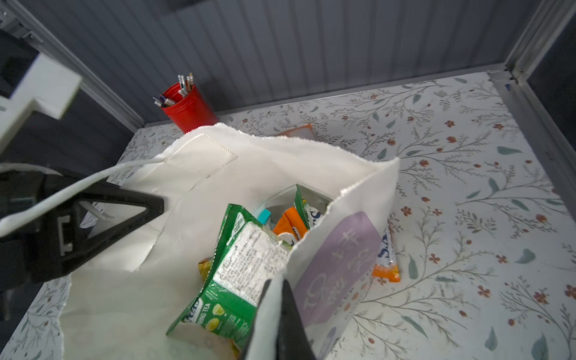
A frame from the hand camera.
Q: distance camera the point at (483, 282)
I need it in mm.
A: 288 mm
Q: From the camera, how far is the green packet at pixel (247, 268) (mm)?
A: 180 mm
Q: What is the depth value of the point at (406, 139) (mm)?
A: 433 mm
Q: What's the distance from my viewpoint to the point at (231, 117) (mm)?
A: 665 mm
